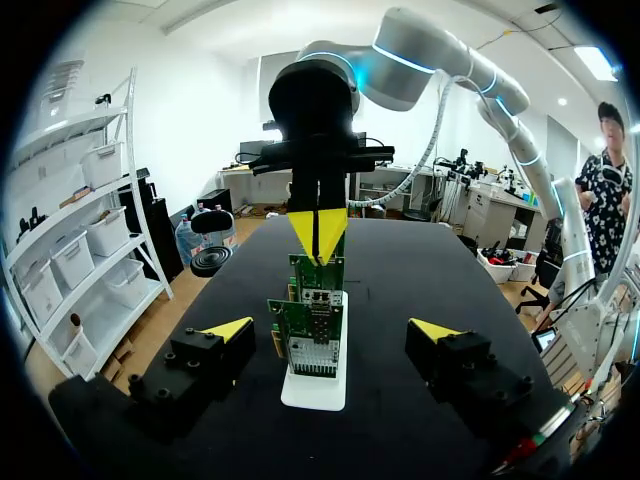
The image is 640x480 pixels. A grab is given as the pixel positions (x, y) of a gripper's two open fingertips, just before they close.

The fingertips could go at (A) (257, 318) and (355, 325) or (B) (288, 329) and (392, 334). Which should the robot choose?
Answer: A

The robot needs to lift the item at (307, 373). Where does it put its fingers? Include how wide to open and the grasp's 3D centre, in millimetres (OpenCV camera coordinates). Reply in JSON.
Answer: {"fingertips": [[260, 314], [354, 324]], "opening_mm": 85, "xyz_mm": [-21, 66, 174]}

